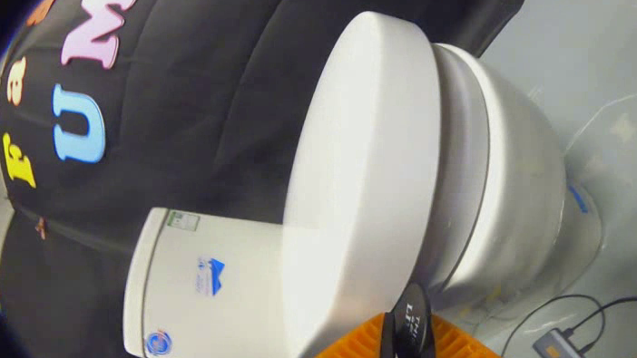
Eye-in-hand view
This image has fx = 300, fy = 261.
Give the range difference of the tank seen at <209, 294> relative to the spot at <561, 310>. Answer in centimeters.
16.7 cm
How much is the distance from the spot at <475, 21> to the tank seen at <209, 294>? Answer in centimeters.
96.2 cm
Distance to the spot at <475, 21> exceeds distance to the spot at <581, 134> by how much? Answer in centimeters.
32.1 cm
